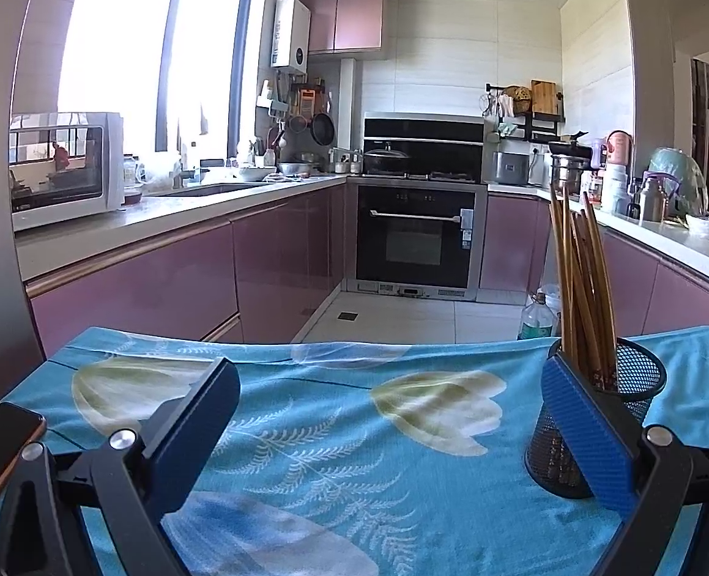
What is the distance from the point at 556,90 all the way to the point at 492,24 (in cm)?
73.1

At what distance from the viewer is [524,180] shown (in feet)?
7.22

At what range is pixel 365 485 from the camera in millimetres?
243

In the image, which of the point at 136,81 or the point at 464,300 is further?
the point at 464,300

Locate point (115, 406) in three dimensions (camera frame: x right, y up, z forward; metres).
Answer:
(-0.225, -0.115, 0.290)

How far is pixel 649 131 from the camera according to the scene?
4.135 feet

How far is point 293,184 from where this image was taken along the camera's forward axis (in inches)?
63.77

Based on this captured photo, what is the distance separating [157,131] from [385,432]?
1.79 metres

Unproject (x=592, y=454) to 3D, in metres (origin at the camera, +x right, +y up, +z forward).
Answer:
(0.058, -0.044, 0.074)

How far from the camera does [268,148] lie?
7.295ft

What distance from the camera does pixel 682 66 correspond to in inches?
74.63

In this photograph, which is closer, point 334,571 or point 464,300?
point 334,571

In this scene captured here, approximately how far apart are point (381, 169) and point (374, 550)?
2.51 meters

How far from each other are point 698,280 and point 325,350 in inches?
31.85

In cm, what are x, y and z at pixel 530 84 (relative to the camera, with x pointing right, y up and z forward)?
(132.6, 154.2, 234.4)

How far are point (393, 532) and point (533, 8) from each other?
3.30 metres

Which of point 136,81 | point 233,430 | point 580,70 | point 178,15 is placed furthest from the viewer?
point 580,70

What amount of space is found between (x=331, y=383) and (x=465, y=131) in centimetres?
258.8

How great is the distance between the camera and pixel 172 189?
1.43 m

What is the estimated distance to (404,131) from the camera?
8.490ft

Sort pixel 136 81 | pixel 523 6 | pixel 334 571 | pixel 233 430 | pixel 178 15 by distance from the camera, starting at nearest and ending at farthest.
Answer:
1. pixel 334 571
2. pixel 233 430
3. pixel 136 81
4. pixel 178 15
5. pixel 523 6

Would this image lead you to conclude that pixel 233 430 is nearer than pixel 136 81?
Yes

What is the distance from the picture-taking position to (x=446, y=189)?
7.341 ft
